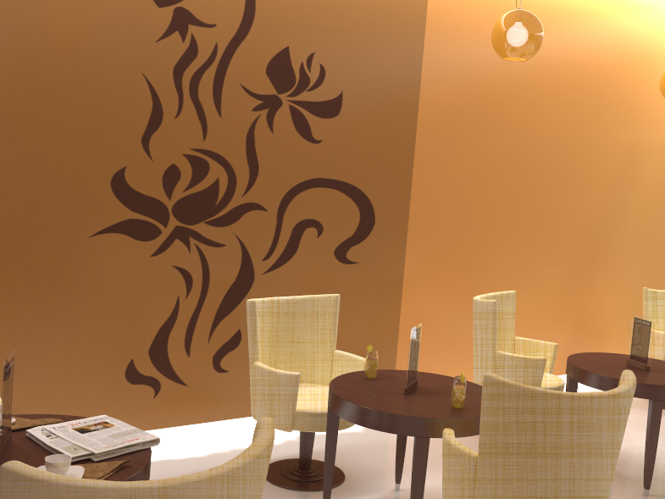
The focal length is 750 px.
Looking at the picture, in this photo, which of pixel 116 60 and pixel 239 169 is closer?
pixel 116 60

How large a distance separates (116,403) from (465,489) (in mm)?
2367

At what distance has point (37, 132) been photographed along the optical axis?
13.4 ft

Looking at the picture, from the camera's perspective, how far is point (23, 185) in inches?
161

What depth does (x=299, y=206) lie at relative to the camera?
5.11 meters

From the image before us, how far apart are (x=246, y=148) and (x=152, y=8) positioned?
1010mm

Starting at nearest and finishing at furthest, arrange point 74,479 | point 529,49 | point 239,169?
point 74,479, point 529,49, point 239,169

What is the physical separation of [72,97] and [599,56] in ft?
15.8

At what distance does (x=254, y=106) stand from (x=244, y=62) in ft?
0.92

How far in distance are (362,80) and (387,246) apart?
1.24 meters

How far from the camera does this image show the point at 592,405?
280 cm

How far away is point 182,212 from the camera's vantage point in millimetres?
4624

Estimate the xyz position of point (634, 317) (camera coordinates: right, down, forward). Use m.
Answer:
(1.98, 0.44, 4.86)

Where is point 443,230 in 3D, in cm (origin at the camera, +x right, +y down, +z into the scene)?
(88, -15, 592)

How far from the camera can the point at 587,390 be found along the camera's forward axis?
6929 mm

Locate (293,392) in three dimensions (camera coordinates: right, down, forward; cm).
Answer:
(-21, 76, 401)

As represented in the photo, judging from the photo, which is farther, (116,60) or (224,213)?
(224,213)

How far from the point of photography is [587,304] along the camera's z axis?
23.4 feet

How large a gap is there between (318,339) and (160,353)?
0.97 m

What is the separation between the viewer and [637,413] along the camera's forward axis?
625 cm

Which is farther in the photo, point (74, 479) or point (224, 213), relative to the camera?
point (224, 213)

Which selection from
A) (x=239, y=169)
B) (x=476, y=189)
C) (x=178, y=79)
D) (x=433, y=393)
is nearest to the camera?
(x=433, y=393)

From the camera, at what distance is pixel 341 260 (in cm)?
537
